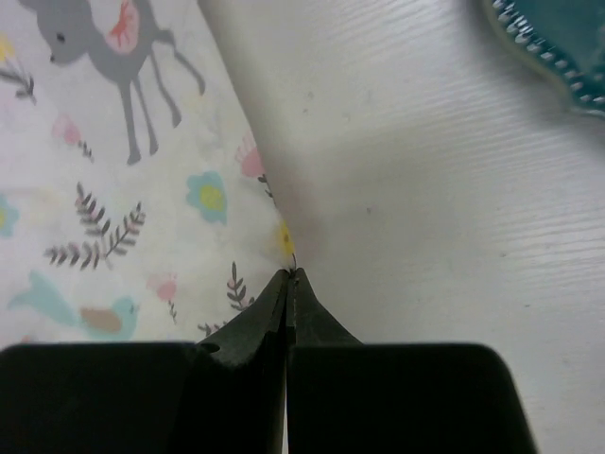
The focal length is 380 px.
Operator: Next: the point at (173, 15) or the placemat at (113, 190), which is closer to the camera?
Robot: The closer one is the point at (173, 15).
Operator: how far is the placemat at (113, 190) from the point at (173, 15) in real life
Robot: About 4.3 inches.
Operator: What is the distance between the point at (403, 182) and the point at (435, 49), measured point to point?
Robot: roughly 2.1 inches
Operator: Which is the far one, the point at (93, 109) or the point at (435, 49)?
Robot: I'd go with the point at (93, 109).
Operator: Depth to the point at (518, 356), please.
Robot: Looks like 7.2 inches.
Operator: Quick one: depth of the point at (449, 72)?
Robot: Close to 5.8 inches.
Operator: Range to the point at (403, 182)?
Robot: I'd estimate 6.6 inches.
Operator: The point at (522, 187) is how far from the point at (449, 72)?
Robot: Straight line: 2.2 inches.
